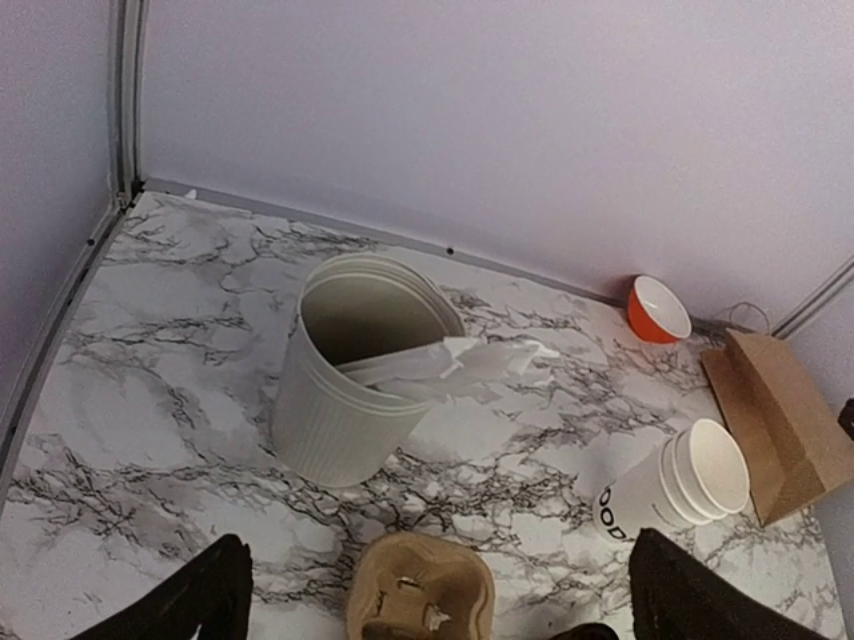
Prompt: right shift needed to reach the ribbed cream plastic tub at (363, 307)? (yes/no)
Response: no

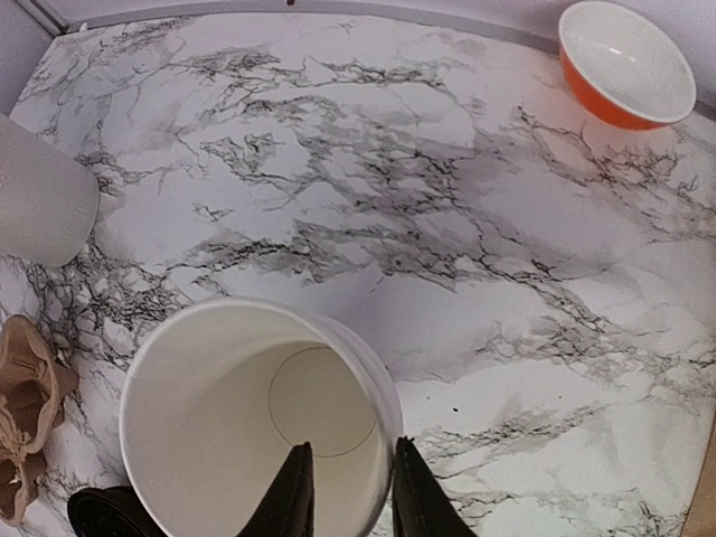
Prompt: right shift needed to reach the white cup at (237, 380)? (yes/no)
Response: no

